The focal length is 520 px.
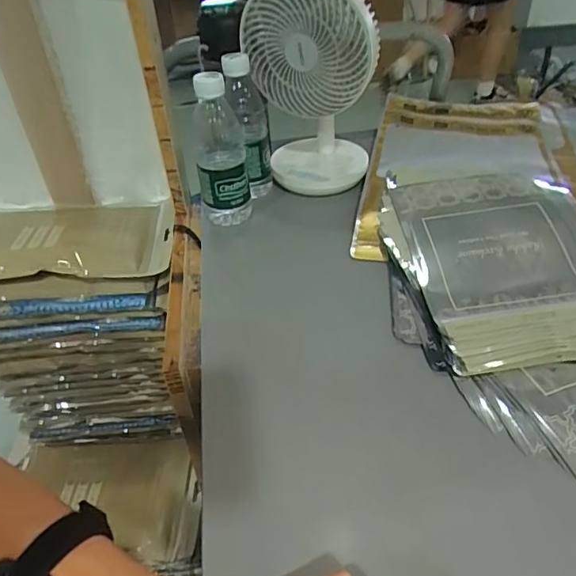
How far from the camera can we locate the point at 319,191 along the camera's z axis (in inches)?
26.92

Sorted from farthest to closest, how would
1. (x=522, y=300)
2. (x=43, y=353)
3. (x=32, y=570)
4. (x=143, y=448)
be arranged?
1. (x=143, y=448)
2. (x=43, y=353)
3. (x=522, y=300)
4. (x=32, y=570)

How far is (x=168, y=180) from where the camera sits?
25.69 inches

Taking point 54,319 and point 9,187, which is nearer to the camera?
point 54,319

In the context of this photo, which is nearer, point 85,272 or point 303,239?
point 85,272

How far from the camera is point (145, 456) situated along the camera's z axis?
0.698 meters

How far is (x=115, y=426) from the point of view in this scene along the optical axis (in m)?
0.728

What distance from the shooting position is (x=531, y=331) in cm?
44.1

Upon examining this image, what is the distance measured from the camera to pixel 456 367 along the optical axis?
0.441 metres

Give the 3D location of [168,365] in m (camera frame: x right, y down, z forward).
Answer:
(-0.109, 0.070, 0.477)

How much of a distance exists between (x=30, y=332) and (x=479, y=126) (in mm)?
696

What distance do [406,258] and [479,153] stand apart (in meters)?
0.238

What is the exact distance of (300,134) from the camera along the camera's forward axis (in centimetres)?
73.7

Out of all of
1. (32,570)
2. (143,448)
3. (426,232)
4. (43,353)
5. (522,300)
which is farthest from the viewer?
(143,448)

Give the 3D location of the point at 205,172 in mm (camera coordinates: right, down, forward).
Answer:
(-95, -134, 598)

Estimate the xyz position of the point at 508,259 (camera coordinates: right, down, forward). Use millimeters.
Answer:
(225, -29, 516)

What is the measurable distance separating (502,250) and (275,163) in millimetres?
326

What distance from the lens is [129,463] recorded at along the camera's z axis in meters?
0.692

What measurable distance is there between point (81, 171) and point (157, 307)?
0.659 ft

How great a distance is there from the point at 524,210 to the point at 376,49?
25.5 centimetres

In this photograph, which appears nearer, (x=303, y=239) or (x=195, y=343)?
(x=195, y=343)

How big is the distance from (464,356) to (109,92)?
44.9 centimetres

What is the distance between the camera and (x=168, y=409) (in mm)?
727
